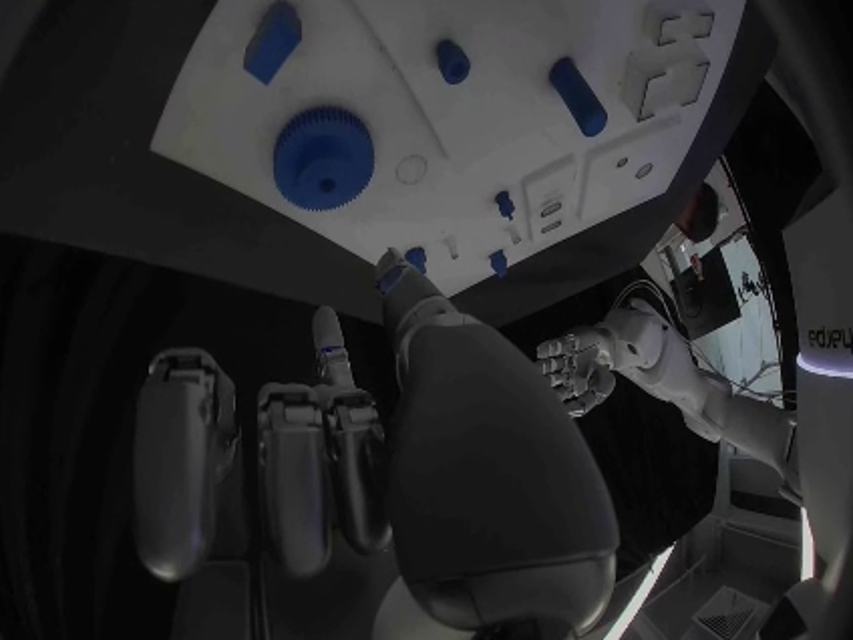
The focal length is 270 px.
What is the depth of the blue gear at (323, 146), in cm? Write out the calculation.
Physical size ≈ 5.0 cm
Endpoints: (323, 107), (323, 210)
Size in the image = 210 − 107 = 103 px
Depth = focal length × physical size ÷ size in the image = 270 × 5.0 ÷ 103 = 13.1 cm
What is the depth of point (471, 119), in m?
0.13
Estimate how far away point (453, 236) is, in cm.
26.1
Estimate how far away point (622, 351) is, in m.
0.35
